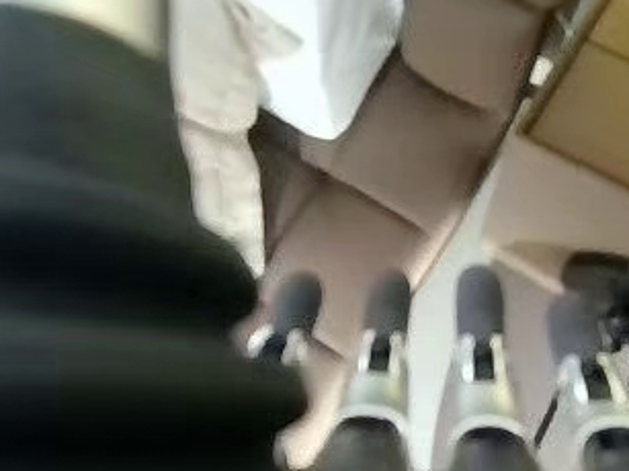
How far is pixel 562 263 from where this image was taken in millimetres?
706

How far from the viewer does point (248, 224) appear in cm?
83.3

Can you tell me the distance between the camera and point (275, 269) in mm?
835

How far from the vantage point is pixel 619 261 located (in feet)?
2.077

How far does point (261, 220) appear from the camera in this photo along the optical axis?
2.763ft

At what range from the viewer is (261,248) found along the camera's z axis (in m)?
0.835

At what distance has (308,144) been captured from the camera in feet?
2.712
